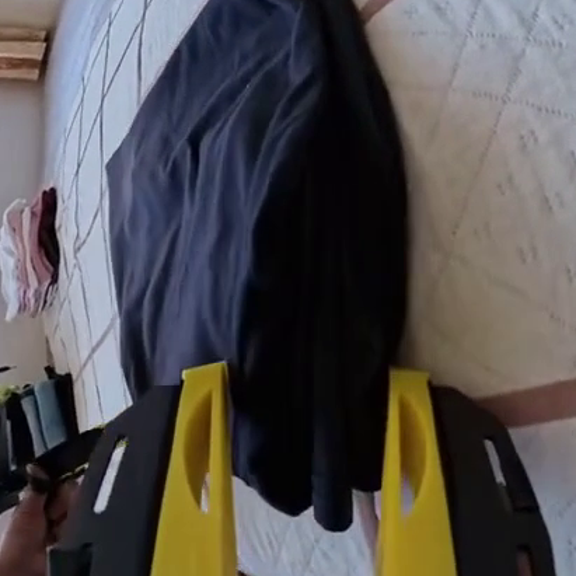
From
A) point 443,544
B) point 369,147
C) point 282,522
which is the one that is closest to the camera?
point 443,544

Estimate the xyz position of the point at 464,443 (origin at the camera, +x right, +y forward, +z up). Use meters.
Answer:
(0.043, 0.083, -0.036)

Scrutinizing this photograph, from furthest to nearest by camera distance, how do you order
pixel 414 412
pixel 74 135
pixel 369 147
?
pixel 74 135 > pixel 369 147 > pixel 414 412

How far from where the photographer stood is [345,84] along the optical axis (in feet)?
0.45

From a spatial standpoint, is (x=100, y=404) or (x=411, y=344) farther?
(x=100, y=404)

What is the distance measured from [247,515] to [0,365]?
1.29 meters

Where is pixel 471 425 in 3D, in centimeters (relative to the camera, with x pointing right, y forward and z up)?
(4.8, 8.9, -3.3)

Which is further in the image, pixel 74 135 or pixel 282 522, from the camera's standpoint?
pixel 74 135

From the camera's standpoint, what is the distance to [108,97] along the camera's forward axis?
52.2cm

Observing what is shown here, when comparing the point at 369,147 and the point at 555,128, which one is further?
the point at 369,147

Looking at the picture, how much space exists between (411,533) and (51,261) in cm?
98.8

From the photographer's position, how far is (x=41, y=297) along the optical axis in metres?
0.92

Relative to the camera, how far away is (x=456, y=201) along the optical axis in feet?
0.40

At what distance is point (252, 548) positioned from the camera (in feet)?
0.74

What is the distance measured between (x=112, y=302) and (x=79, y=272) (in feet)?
0.75

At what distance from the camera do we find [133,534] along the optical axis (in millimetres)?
63

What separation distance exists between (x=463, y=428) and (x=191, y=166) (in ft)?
0.66

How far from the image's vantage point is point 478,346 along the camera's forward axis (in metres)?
0.11

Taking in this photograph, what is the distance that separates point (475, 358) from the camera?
0.11 metres

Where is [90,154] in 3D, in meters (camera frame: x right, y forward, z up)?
(-0.307, 0.585, 0.227)

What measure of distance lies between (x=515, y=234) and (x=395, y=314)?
0.155 ft

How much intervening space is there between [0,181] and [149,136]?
146.7 centimetres

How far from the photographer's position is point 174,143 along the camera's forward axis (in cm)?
25.3
